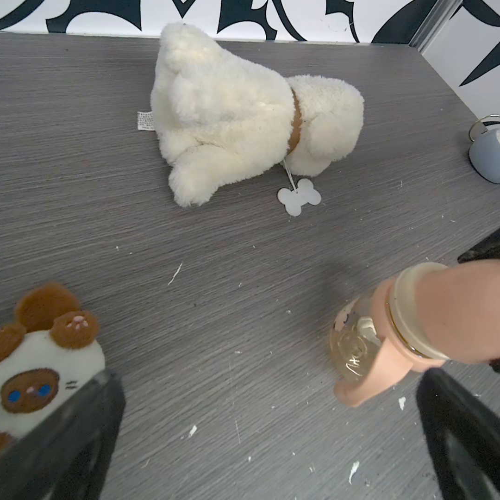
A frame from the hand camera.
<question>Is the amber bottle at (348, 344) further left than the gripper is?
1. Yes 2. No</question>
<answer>2. No</answer>
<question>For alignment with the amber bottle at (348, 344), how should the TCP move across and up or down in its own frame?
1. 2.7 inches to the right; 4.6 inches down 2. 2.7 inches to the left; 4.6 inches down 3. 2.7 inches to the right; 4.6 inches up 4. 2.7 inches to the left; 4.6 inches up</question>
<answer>1. 2.7 inches to the right; 4.6 inches down</answer>
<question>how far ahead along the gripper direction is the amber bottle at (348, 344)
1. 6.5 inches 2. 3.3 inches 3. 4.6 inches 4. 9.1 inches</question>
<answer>3. 4.6 inches</answer>
